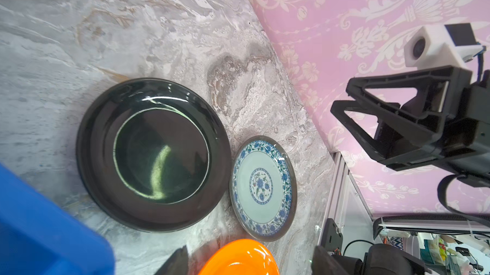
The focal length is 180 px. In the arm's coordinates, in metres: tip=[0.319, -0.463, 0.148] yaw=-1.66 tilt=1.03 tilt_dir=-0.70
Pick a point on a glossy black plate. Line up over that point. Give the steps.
Glossy black plate: pixel (158, 156)
Spot straight below the gripper: (160, 236)
Error right in the picture ≈ -0.015 m
Error up in the picture ≈ 0.076 m
Picture right, in the arm's axes = (cos(yaw), sin(yaw)) = (cos(-1.66), sin(-1.66)) = (-0.089, -0.996)
Picture up, in the arm's axes = (-sin(yaw), cos(yaw)) = (0.996, -0.089)
Move = error right × picture right + error up × picture up = -0.015 × (-0.089, -0.996) + 0.076 × (0.996, -0.089) = (0.077, 0.008) m
Goal = tip + move = (0.319, -0.463) + (0.077, 0.008) = (0.396, -0.455) m
Length of the move = √(0.077² + 0.008²) = 0.077 m
Already lined up (within 0.02 m)? 0.077 ≥ 0.02, so no
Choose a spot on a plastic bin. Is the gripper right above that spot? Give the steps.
Plastic bin: pixel (34, 232)
Spot straight below the gripper: (160, 236)
Error right in the picture ≈ -0.080 m
Error up in the picture ≈ 0.013 m
Picture right, in the arm's axes = (cos(yaw), sin(yaw)) = (cos(-1.66), sin(-1.66)) = (-0.089, -0.996)
Picture up, in the arm's axes = (-sin(yaw), cos(yaw)) = (0.996, -0.089)
Move = error right × picture right + error up × picture up = -0.080 × (-0.089, -0.996) + 0.013 × (0.996, -0.089) = (0.020, 0.079) m
Goal = tip + move = (0.319, -0.463) + (0.020, 0.079) = (0.339, -0.384) m
Length of the move = √(0.020² + 0.079²) = 0.081 m
Lined up (within 0.02 m)? 0.081 ≥ 0.02, so no
